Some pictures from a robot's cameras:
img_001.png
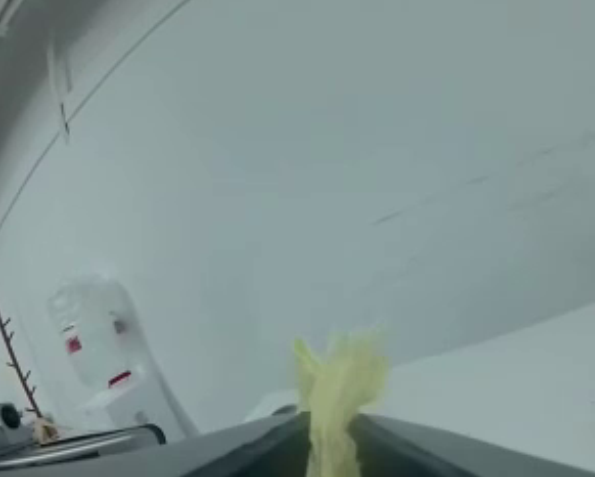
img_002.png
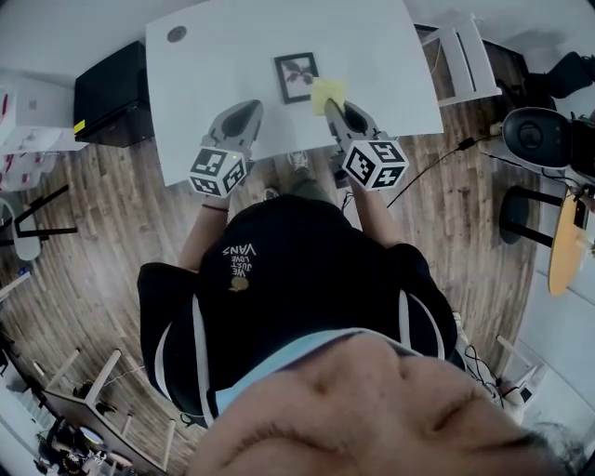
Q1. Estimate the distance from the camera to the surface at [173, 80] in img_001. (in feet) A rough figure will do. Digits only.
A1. 4

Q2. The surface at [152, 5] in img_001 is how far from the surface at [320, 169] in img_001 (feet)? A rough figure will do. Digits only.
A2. 4

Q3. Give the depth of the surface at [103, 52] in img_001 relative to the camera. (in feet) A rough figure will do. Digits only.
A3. 4

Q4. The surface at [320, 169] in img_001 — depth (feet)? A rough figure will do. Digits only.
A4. 3

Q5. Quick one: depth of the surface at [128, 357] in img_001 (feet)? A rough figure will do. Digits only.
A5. 4

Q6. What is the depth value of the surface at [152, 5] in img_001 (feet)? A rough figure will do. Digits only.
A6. 4

